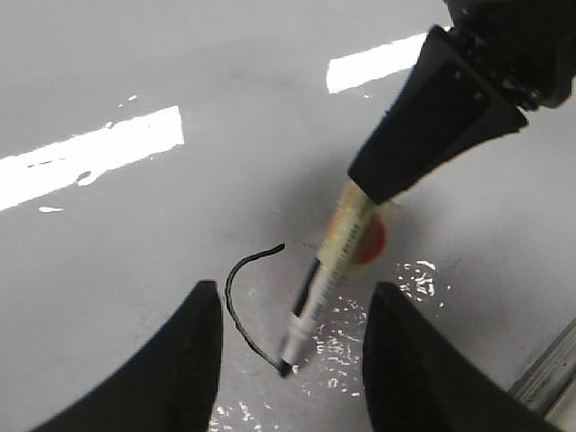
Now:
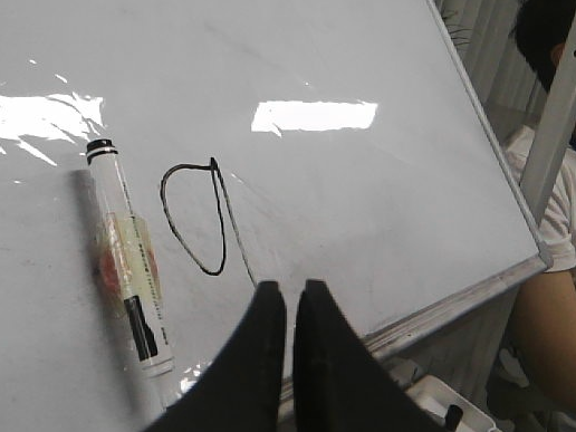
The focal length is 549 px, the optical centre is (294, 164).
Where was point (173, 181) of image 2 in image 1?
[238, 284]
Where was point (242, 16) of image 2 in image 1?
[272, 42]
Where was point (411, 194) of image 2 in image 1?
[524, 181]
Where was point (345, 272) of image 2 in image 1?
[469, 313]
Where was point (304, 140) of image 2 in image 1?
hidden
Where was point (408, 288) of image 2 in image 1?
[549, 302]
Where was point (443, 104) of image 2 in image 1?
hidden
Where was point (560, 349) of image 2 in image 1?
out of view
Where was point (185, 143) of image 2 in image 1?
[242, 231]
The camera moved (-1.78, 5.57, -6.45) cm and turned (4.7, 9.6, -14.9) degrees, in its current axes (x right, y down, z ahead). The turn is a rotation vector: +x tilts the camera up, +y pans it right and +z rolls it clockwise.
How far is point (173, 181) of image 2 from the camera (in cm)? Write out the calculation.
Match in image 1: (238, 284)
Lens distortion: small
With the camera's turn undone = (238, 284) rotated by (-4.7, -9.6, 14.9) degrees = (104, 305)
Parallax in y = 305 − 181 = 124 px
Pixels from centre = 305 − 164 = 141 px
Depth = (focal length × move down − pixels from centre × move ahead) ÷ parallax = (549 × 5.57 − 141 × (-6.45)) ÷ 124 = (3057.93 − (-909.45)) ÷ 124 = 3967.38 ÷ 124 = 32.0 cm
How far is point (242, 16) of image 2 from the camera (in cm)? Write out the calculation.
Match in image 1: (272, 42)
Lens distortion: small
With the camera's turn undone = (272, 42) rotated by (-4.7, -9.6, 14.9) degrees = (207, 73)
Parallax in y = 73 − 16 = 57 px
Pixels from centre = 73 − 164 = -91 px
Depth = (focal length × move down − pixels from centre × move ahead) ÷ parallax = (549 × 5.57 − (-91) × (-6.45)) ÷ 57 = (3057.93 − 586.95) ÷ 57 = 2470.98 ÷ 57 = 43.4 cm
